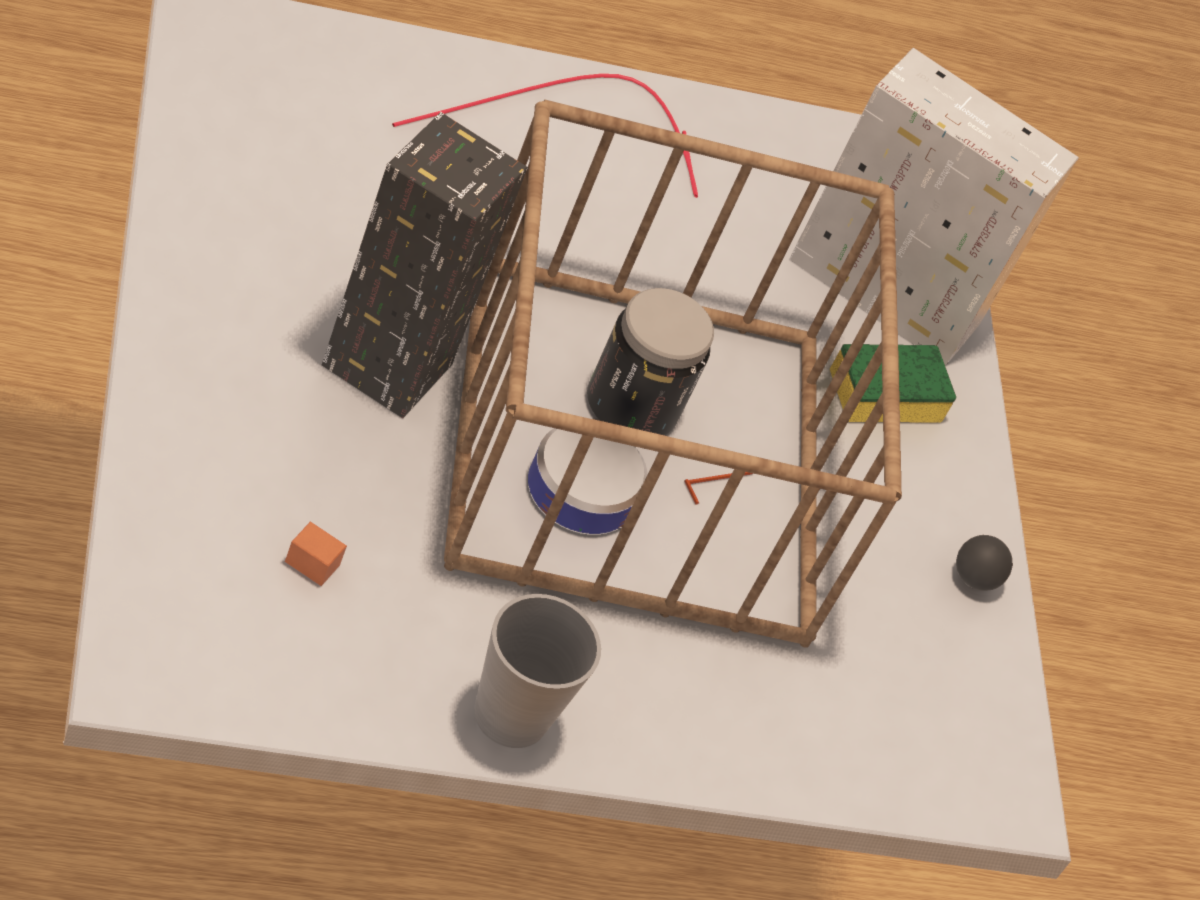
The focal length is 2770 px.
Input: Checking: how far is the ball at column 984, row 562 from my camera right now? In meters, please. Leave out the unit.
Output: 2.08
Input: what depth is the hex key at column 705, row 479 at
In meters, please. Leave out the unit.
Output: 2.10
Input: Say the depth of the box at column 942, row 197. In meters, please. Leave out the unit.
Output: 2.16
